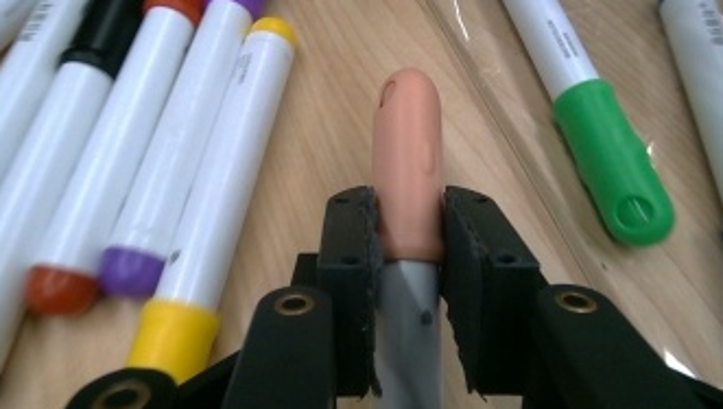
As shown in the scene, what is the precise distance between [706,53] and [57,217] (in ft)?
0.621

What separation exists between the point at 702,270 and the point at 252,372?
12.7cm

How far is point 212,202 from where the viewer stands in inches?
4.48

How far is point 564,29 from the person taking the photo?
140 mm

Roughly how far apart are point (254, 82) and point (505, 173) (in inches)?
2.97

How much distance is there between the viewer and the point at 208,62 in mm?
131

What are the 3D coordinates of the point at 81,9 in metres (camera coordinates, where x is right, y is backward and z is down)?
(-0.084, -0.142, -0.059)

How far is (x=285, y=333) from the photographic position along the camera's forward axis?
6.2 centimetres

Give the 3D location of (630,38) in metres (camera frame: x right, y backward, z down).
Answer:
(0.093, -0.161, -0.058)

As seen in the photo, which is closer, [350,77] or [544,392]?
[544,392]

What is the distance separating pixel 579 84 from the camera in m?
0.131

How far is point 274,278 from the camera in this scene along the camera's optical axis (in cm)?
12.2

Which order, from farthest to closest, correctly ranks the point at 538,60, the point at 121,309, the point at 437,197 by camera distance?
1. the point at 538,60
2. the point at 121,309
3. the point at 437,197

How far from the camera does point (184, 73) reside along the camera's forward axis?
130 mm

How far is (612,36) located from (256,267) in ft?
0.463

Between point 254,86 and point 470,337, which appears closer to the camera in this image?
point 470,337

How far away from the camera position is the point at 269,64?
0.132 metres

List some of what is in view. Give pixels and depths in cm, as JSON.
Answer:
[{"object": "peach-capped marker", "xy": [407, 149], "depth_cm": 9.9}]
